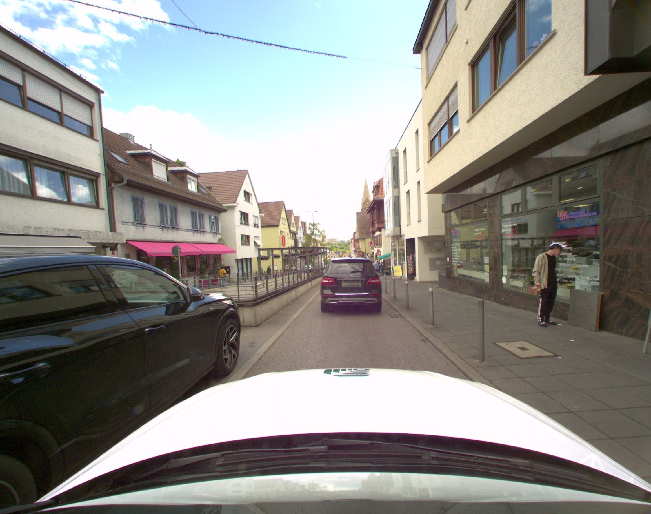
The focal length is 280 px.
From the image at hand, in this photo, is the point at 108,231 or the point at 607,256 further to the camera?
the point at 108,231

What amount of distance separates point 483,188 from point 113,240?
16.6 metres

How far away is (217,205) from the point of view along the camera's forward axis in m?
27.0

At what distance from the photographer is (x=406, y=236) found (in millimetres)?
20427

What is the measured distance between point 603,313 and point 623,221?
5.49 feet

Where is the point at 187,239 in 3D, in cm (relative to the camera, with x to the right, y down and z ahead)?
(-1065, -132, 2258)

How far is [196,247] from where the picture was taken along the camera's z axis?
2226 cm

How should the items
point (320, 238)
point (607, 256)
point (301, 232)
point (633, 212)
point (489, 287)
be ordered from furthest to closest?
point (301, 232), point (320, 238), point (489, 287), point (607, 256), point (633, 212)

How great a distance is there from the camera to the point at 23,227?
38.2 feet

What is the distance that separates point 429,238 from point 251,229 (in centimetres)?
2472

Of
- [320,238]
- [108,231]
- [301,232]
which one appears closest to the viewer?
[108,231]

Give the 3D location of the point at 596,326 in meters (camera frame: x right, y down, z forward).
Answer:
(5.07, 1.29, 4.91)

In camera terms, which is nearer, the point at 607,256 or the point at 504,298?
the point at 607,256

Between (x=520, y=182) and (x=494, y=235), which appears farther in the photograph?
(x=494, y=235)

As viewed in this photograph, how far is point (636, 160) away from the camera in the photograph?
4.11 metres

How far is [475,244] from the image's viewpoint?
11.8m

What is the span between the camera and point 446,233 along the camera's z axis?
40.7ft

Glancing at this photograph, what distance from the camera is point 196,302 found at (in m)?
3.10

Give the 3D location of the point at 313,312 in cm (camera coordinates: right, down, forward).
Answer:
(-34, 172, 873)

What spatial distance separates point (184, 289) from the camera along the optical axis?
3.26 m

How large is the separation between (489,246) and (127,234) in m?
18.3

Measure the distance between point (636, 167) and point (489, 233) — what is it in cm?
460

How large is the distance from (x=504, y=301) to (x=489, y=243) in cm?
187
